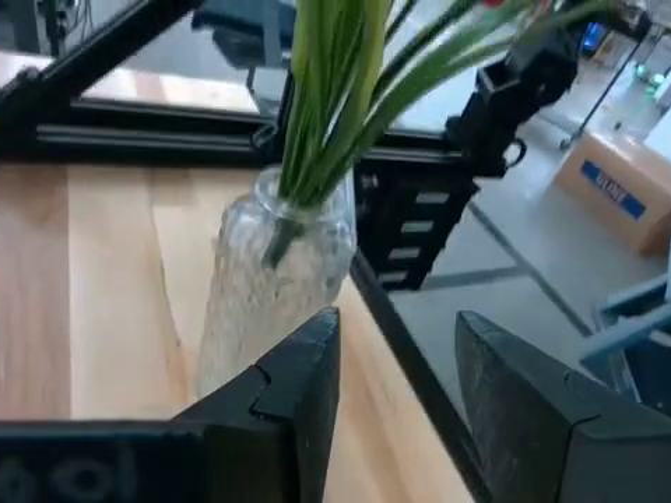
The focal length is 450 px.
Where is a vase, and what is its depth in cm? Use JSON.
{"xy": [284, 246], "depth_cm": 16.3}
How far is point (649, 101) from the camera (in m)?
3.99
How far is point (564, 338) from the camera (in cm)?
169.7
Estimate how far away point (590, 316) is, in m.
1.86
